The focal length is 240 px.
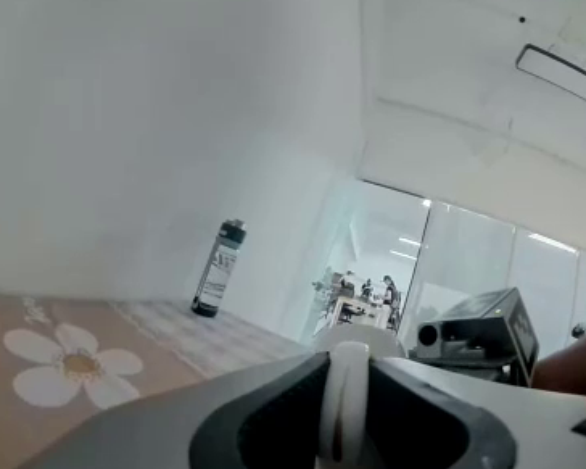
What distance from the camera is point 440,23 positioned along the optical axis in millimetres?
1412

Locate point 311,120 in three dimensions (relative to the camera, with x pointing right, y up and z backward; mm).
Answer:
(72, 543, -1087)

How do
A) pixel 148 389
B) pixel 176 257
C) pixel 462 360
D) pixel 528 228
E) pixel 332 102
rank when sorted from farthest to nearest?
1. pixel 528 228
2. pixel 332 102
3. pixel 176 257
4. pixel 148 389
5. pixel 462 360

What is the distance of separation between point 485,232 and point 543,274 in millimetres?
1008

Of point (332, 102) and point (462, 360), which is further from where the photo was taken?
point (332, 102)

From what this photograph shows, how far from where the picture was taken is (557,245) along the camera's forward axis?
1915 mm

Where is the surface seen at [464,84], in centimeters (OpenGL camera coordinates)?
(171.1, 161.4, -186.4)

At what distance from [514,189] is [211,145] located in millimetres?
3245

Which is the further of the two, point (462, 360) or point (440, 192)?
point (440, 192)

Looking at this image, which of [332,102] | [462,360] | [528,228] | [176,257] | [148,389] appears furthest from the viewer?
[528,228]

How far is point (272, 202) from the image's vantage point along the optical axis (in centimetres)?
101.9

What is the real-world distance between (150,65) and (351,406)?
53.8 centimetres

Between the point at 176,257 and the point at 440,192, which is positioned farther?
the point at 440,192

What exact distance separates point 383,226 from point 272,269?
6.632 feet

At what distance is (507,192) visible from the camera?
84.81 inches

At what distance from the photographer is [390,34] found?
1757 millimetres

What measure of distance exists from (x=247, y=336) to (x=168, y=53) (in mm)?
614

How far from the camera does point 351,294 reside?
292.0 centimetres

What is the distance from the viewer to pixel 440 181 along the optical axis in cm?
245.7

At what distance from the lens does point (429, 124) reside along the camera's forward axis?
2490mm

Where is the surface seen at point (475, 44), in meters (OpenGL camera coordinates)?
(1.516, 1.738, -1.404)

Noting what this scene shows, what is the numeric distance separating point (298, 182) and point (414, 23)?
191.4cm

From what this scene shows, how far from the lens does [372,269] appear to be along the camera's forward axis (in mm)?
2865
